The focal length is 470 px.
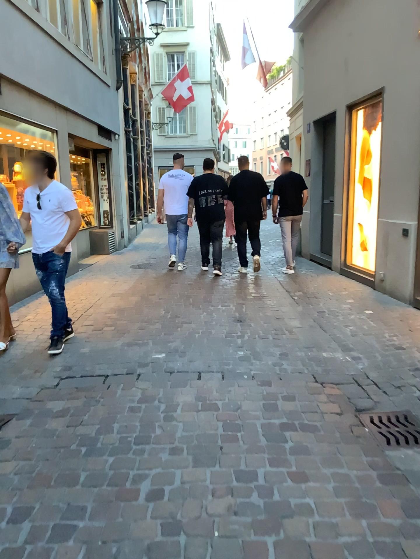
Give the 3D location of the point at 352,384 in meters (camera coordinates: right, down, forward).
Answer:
(0.97, 0.75, 3.16)

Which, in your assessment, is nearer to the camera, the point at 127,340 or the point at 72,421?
the point at 72,421

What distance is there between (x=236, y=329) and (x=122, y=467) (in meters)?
2.30

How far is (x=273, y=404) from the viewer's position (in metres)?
2.78

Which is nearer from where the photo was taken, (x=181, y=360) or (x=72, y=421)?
(x=72, y=421)

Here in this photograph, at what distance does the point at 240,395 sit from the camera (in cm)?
292

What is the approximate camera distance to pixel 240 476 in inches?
82.6

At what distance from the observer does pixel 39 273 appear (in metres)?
3.89

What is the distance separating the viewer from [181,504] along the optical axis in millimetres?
1878

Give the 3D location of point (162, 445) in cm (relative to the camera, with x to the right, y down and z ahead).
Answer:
(-24, 86, 233)

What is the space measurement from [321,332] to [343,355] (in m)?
0.65

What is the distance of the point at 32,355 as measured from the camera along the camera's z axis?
388 cm

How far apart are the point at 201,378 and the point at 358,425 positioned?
111 cm

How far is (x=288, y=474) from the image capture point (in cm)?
211

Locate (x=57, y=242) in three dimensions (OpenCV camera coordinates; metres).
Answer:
(-1.27, -0.26, 3.91)

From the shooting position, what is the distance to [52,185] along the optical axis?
3.91 metres

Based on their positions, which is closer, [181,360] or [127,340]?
[181,360]

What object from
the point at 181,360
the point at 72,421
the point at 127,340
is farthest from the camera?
the point at 127,340

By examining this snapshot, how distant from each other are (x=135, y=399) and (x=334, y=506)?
4.49 ft

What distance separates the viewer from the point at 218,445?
7.91 ft

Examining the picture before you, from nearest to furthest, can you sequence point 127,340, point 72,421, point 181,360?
point 72,421 → point 181,360 → point 127,340

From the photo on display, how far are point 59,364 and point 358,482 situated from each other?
2.35 metres

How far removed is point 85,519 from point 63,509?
0.46 ft
